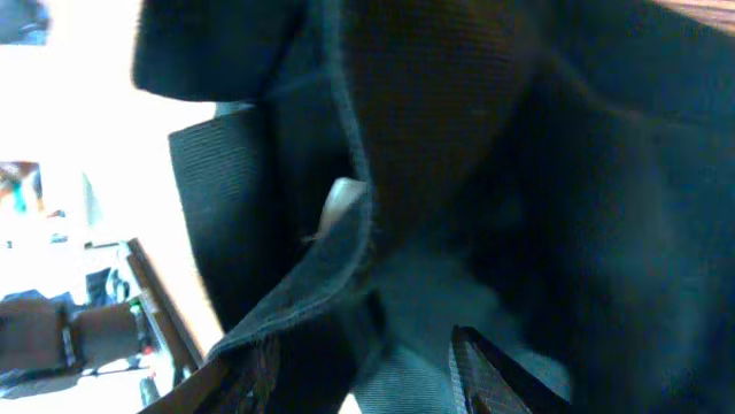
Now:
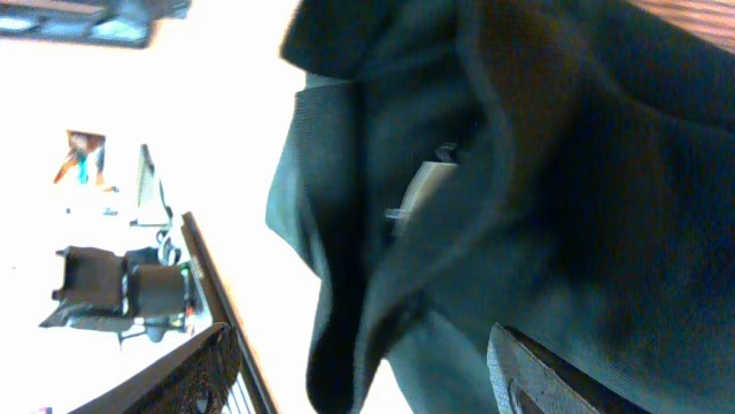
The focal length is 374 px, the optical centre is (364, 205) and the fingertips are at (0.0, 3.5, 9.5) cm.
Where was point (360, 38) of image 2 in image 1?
[262, 47]
